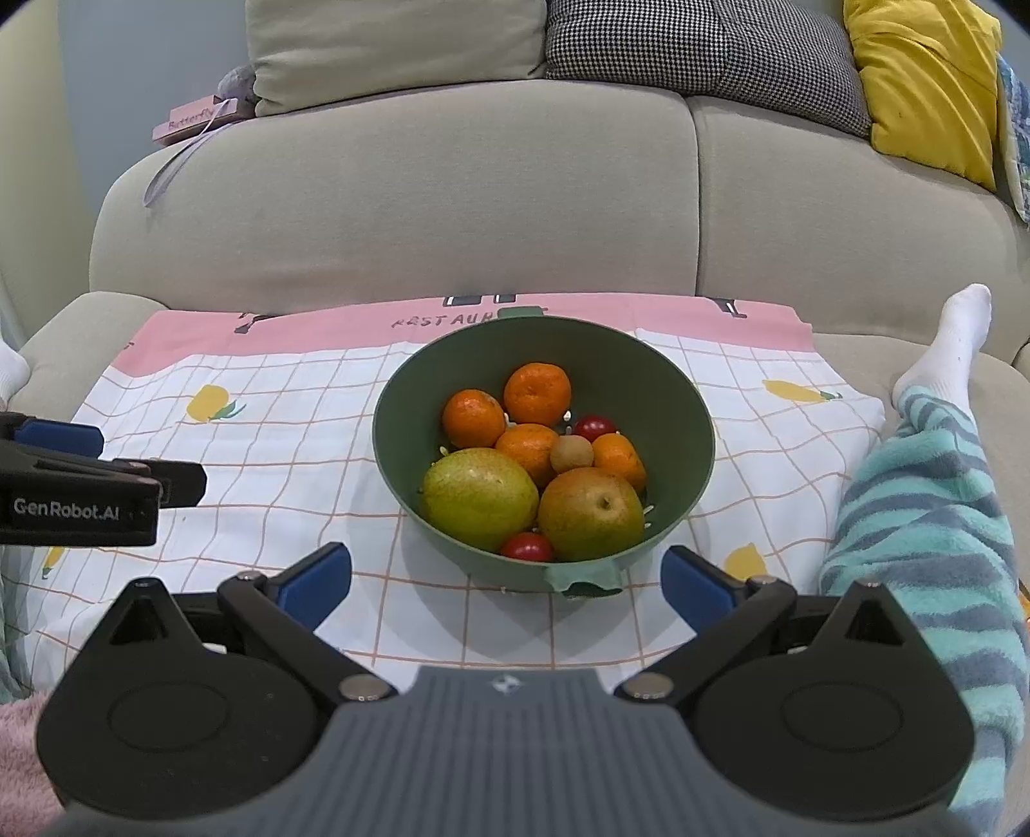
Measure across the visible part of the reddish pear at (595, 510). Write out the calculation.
True size ≈ 5.6 cm
Edge pixels: (538, 525), (639, 500)
Apparent size = √((639 − 538)² + (525 − 500)²) = 104 px
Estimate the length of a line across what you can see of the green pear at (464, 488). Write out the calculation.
True size ≈ 6.6 cm
Edge pixels: (427, 470), (532, 523)
Apparent size = √((532 − 427)² + (523 − 470)²) = 118 px
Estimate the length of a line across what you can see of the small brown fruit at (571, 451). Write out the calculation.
True size ≈ 2.7 cm
Edge pixels: (549, 457), (591, 447)
Apparent size = √((591 − 549)² + (457 − 447)²) = 43 px
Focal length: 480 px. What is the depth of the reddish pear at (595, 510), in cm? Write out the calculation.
Distance from the camera = focal length × true size ÷ apparent size = 480 × 5.6 ÷ 104 = 25.8 cm
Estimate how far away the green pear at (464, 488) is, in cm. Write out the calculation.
Distance from the camera = focal length × true size ÷ apparent size = 480 × 6.6 ÷ 118 = 26.8 cm
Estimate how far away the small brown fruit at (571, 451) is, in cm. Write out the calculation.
Distance from the camera = focal length × true size ÷ apparent size = 480 × 2.7 ÷ 43 = 30.1 cm
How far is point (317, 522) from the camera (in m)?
0.304
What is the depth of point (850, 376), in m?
0.441
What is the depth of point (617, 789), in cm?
3.8
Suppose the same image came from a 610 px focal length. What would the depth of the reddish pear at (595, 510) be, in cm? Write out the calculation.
Distance from the camera = focal length × true size ÷ apparent size = 610 × 5.6 ÷ 104 = 32.8 cm
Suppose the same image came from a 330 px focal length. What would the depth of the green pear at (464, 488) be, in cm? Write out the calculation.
Distance from the camera = focal length × true size ÷ apparent size = 330 × 6.6 ÷ 118 = 18.5 cm
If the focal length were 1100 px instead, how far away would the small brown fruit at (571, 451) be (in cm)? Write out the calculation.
Distance from the camera = focal length × true size ÷ apparent size = 1100 × 2.7 ÷ 43 = 69.1 cm
